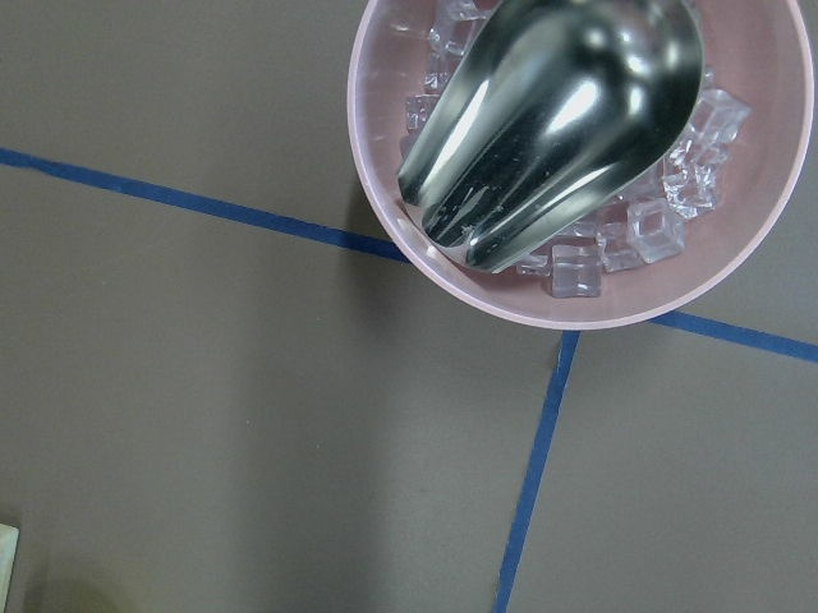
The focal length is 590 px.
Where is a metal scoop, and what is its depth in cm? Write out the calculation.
Pixel: (569, 95)
Edge pixels: (483, 30), (615, 191)
Apparent span = sqrt((615 - 483)^2 + (191 - 30)^2) = 208 px
Physical span: about 9.4 cm
Depth = focal length * physical span / apparent span = 590 * 9.4 / 208 = 26.7 cm
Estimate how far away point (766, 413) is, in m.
0.353
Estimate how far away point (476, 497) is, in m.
0.364
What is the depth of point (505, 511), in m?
0.364
